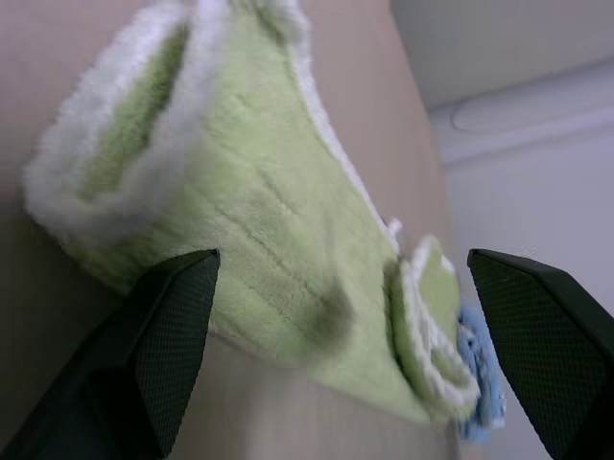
Input: Estimate depth: the towel at 259,210. (in mm) No need to be exact. Number only.
Output: 109
Input: How far does the camera sit from the surface at 507,352 (mm)? No need to be exact. Number only.
Output: 85
Input: Straight-line distance, the surface at 357,218 to the towel at 259,210 (mm)? No need to be exact. Number only.
Output: 105
Input: How far does the camera sit from the surface at 352,311 (mm)? No need to be exact. Number only.
Output: 166
